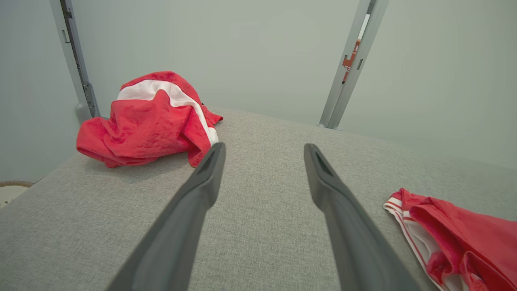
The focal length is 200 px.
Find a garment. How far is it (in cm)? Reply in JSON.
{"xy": [158, 125], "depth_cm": 23.9}
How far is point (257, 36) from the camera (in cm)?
65.2
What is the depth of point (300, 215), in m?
0.23
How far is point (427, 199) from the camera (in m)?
0.23
